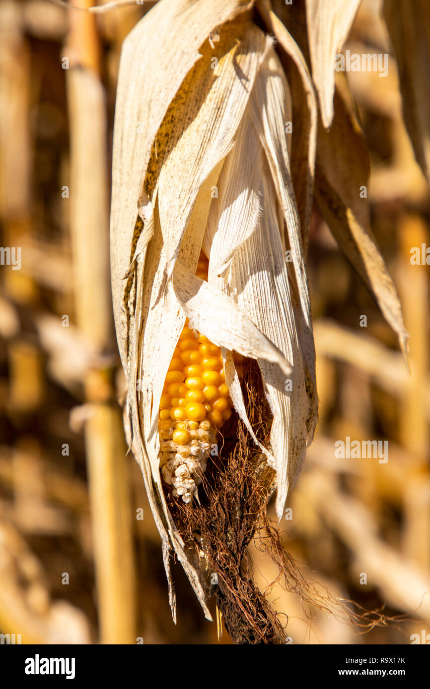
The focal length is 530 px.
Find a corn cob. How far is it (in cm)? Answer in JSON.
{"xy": [191, 406], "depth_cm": 19.5}
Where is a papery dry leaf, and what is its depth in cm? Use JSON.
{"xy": [353, 204], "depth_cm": 24.0}
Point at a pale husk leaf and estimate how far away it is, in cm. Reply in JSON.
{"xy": [286, 197], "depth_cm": 20.4}
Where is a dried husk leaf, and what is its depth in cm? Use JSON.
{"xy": [262, 271], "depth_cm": 20.0}
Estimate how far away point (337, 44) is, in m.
0.213
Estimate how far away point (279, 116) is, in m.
0.206
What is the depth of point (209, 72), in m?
0.196
